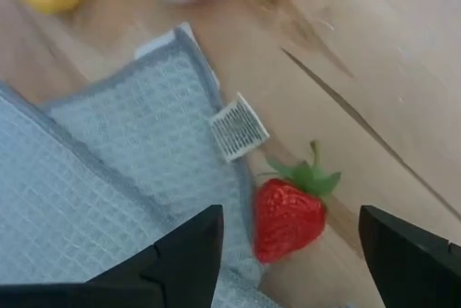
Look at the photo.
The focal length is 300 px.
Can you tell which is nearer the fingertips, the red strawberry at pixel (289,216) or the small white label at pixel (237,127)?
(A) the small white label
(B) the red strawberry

B

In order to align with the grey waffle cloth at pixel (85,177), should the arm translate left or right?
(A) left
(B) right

A

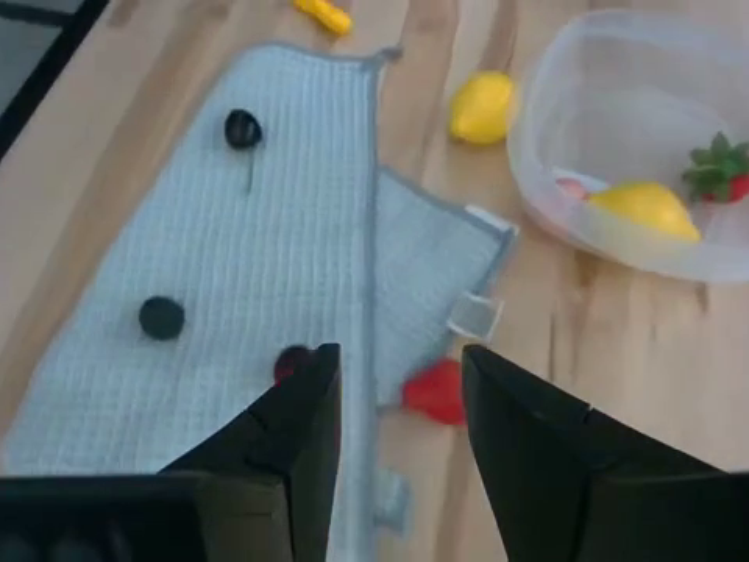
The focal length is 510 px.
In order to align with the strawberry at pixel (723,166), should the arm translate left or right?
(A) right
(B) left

A

